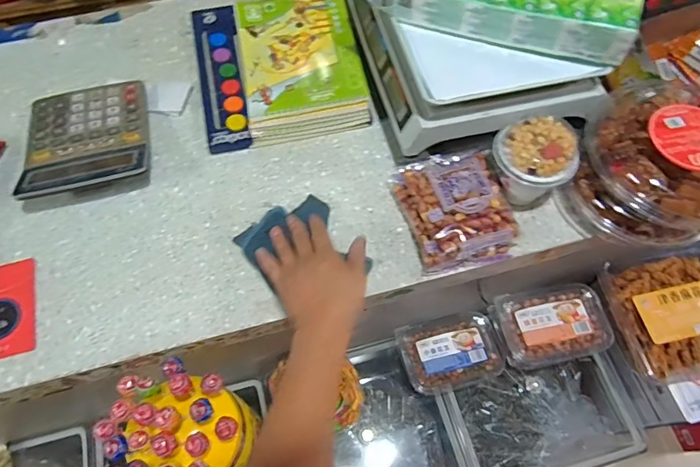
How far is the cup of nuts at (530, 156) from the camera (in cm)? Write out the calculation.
Edge pixels: (533, 117), (533, 204)
True span ≈ 10.9 cm
Span in pixels = 204 - 117 = 87 px
Focal length ≈ 450 px
Depth = focal length * true span / span in pixels = 450 * 10.9 / 87 = 56.4 cm
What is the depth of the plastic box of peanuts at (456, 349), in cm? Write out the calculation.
Edge pixels: (402, 364), (495, 338)
True span ≈ 16.6 cm
Span in pixels = sqrt((495 - 402)^2 + (364 - 338)^2) = 97 px
Depth = focal length * true span / span in pixels = 450 * 16.6 / 97 = 77.0 cm
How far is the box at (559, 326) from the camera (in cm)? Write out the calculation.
Edge pixels: (502, 337), (605, 312)
True span ≈ 17.6 cm
Span in pixels = sqrt((605 - 502)^2 + (337 - 312)^2) = 106 px
Depth = focal length * true span / span in pixels = 450 * 17.6 / 106 = 74.7 cm
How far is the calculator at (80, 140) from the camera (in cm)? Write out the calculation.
Edge pixels: (14, 197), (143, 83)
True span ≈ 23.0 cm
Span in pixels = sqrt((143 - 14)^2 + (197 - 83)^2) = 172 px
Depth = focal length * true span / span in pixels = 450 * 23.0 / 172 = 60.2 cm
